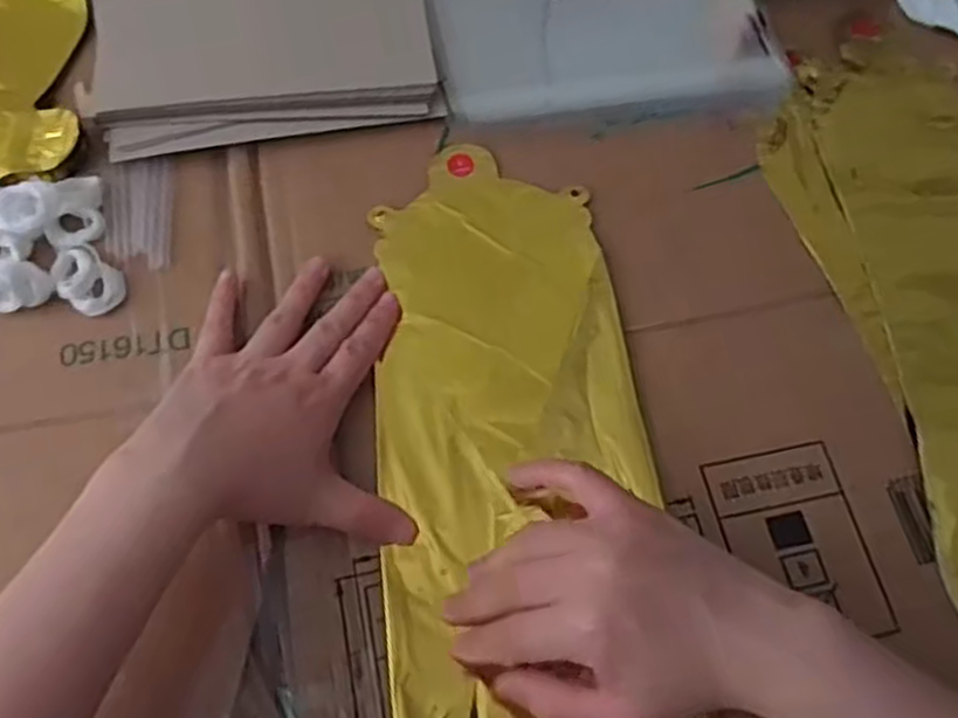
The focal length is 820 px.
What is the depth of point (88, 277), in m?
0.42
